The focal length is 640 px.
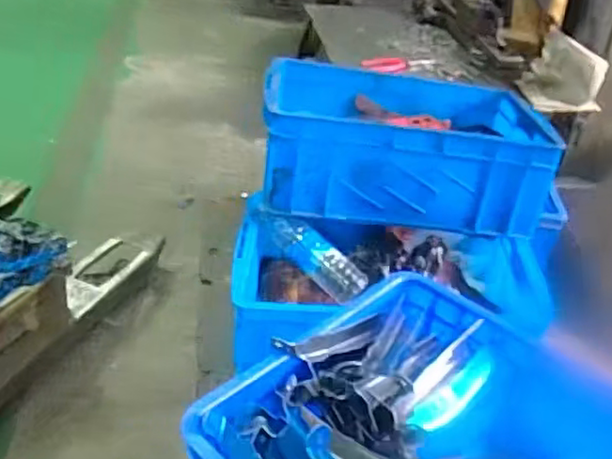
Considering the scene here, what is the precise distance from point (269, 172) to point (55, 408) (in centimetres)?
89.2

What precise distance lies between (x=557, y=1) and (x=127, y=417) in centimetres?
149.7

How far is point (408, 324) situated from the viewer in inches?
29.08

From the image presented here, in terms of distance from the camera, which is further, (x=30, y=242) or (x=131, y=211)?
(x=131, y=211)

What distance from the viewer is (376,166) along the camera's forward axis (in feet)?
3.14

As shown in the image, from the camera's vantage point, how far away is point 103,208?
2.29m

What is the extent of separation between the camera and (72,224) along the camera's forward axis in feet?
7.31

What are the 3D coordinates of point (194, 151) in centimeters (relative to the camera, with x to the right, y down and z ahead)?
(-47.0, -32.7, 271.6)

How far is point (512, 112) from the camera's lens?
3.780 ft

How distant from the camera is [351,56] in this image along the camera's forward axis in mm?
1471

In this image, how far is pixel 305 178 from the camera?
3.161 ft

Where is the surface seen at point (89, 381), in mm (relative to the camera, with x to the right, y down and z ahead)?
(-526, 370, 1583)

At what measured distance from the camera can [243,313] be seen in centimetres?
89.4

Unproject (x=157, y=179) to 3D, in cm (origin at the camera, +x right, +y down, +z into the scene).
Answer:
(-60.8, -20.6, 264.9)

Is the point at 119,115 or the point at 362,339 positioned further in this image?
the point at 119,115

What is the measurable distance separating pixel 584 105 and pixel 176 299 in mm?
1251

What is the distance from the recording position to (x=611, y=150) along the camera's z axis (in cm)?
148.6

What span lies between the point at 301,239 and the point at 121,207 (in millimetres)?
1462

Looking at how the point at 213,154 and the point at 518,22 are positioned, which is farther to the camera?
the point at 213,154

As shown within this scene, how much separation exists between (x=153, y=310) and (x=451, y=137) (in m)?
1.25

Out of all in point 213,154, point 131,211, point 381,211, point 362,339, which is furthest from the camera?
point 213,154

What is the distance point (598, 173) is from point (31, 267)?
136.1cm

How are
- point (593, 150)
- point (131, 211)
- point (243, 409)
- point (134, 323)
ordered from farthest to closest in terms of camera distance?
point (131, 211)
point (134, 323)
point (593, 150)
point (243, 409)
